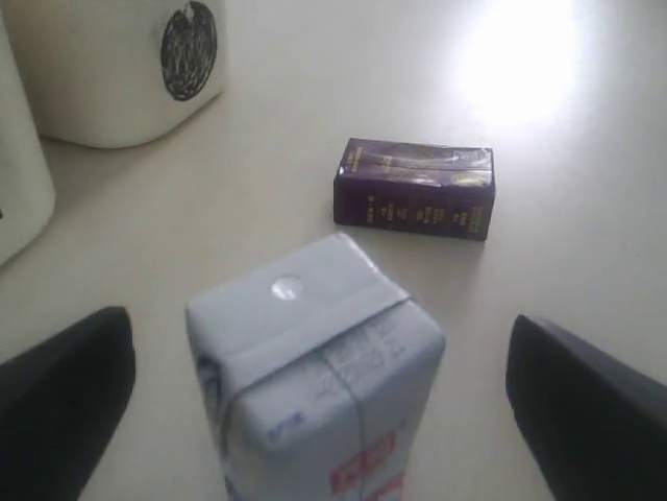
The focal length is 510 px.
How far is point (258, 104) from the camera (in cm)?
41.6
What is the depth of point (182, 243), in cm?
28.7
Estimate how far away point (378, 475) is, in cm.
12.0
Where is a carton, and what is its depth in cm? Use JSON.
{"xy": [316, 354], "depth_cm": 10.2}
